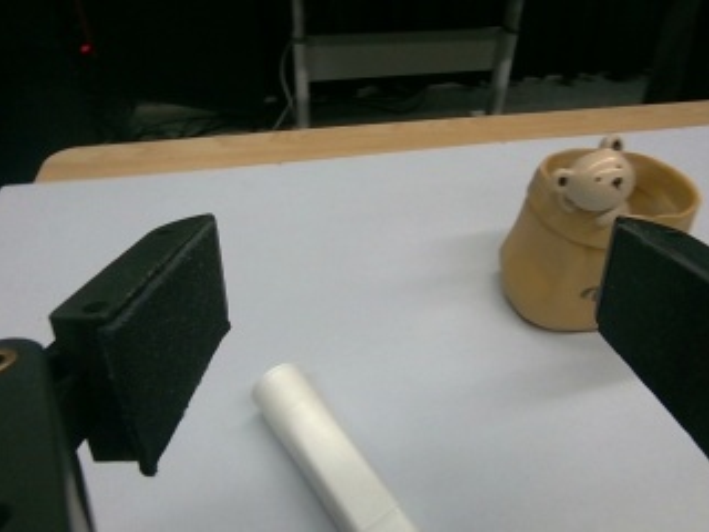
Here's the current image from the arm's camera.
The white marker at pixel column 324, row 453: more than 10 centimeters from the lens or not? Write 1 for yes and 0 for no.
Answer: 1
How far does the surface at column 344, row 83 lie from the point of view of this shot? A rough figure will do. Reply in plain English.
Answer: That's 214 centimeters.
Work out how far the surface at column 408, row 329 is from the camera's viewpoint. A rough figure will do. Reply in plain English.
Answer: Maybe 26 centimeters.
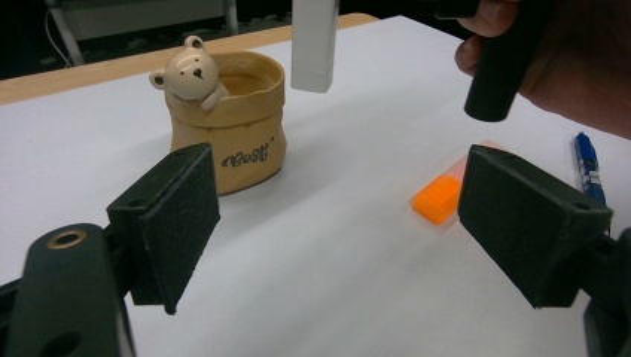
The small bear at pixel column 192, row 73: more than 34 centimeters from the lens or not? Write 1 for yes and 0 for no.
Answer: 0
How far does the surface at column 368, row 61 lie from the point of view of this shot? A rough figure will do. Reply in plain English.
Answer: That's 43 centimeters.
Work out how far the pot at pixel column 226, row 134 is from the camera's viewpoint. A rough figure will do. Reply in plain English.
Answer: Maybe 20 centimeters.
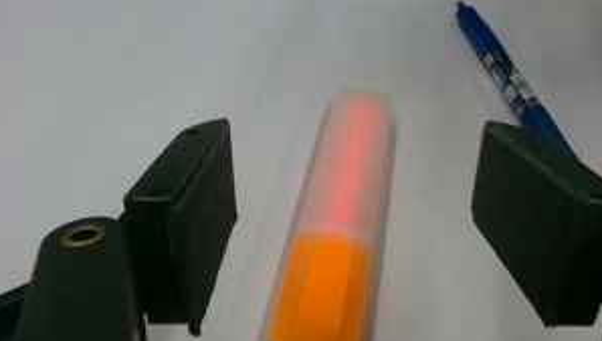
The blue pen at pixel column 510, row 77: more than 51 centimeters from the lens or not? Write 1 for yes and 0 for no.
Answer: 0
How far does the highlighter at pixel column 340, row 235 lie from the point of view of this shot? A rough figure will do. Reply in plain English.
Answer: That's 14 centimeters.
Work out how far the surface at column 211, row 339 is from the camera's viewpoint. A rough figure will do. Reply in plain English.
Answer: Maybe 13 centimeters.
